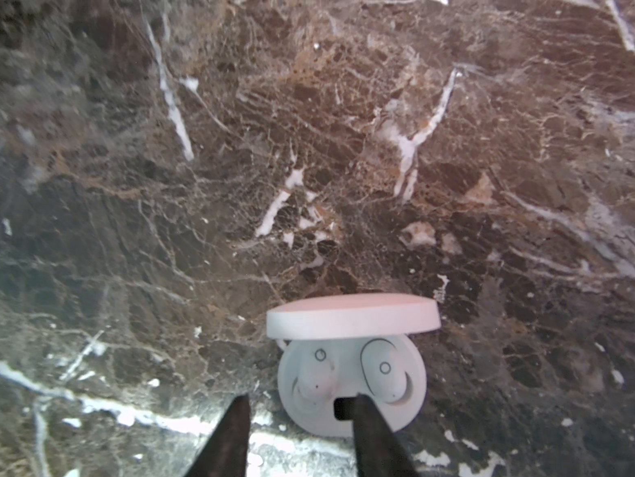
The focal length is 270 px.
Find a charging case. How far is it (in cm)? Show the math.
Pixel: (307, 423)
Opposite edges: (277, 372), (422, 359)
Size in pixels = √((422 − 277)² + (372 − 359)²) = 146 px
Physical size ≈ 5.9 cm
Depth = focal length × physical size / size in pixels = 270 × 5.9 / 146 = 10.9 cm
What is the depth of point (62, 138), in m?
0.156
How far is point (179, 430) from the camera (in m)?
0.131
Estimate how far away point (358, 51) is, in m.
0.148
